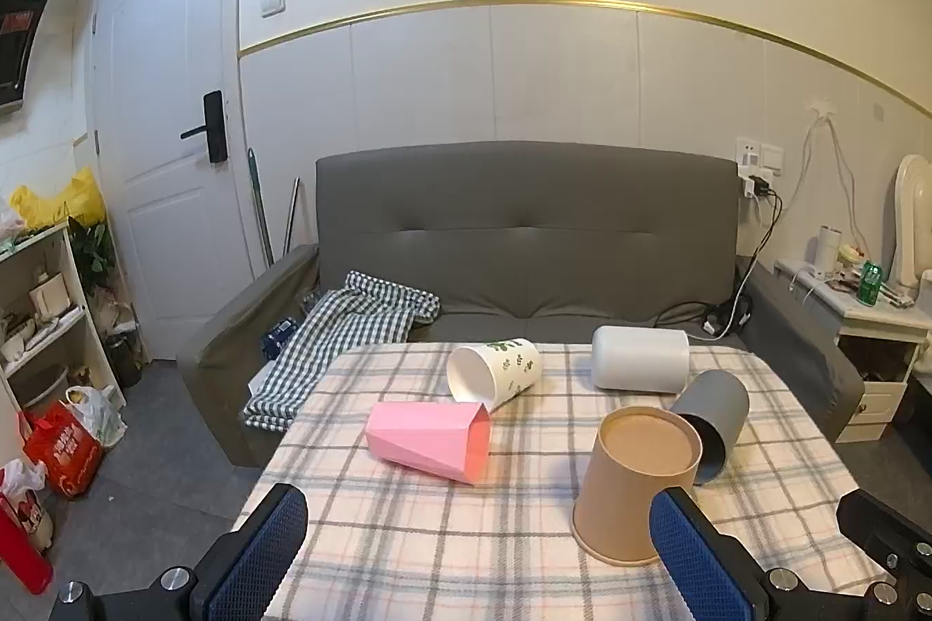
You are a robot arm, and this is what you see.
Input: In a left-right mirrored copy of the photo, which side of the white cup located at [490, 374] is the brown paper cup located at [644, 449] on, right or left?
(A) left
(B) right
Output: (A)
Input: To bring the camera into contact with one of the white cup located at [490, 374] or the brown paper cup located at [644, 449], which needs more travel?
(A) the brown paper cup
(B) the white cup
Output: (B)
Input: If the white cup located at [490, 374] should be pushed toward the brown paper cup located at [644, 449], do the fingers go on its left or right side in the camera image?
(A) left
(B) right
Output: (A)
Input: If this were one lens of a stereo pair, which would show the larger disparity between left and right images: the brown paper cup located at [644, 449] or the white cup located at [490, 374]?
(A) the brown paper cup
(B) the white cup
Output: (A)
